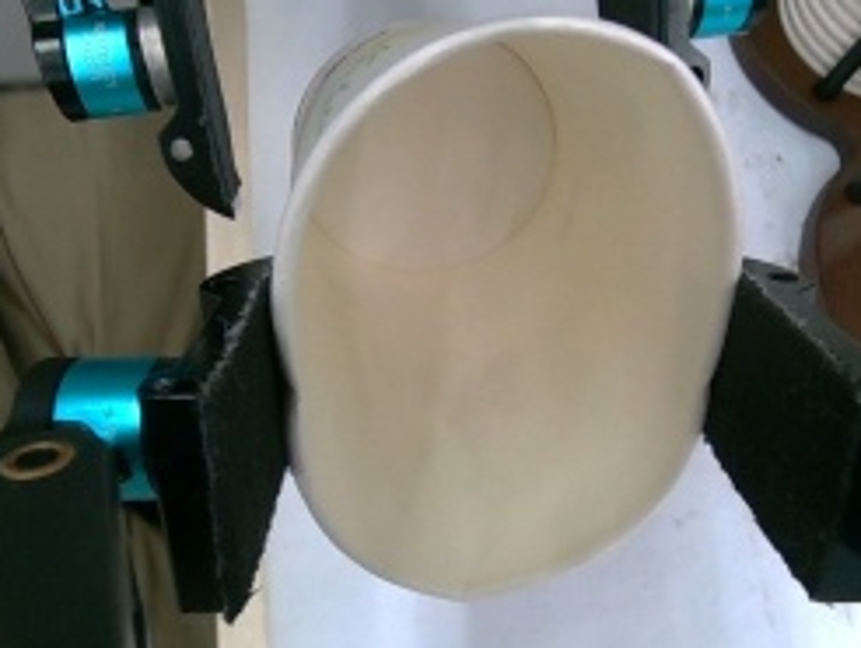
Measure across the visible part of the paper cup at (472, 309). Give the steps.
Physical span: about 5.7 cm
Edges: (274, 327), (734, 287)
Apparent span = sqrt((734 - 274)^2 + (327 - 287)^2) = 462 px
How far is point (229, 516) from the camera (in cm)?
7.8
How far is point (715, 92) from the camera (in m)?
0.266
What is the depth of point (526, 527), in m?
0.111
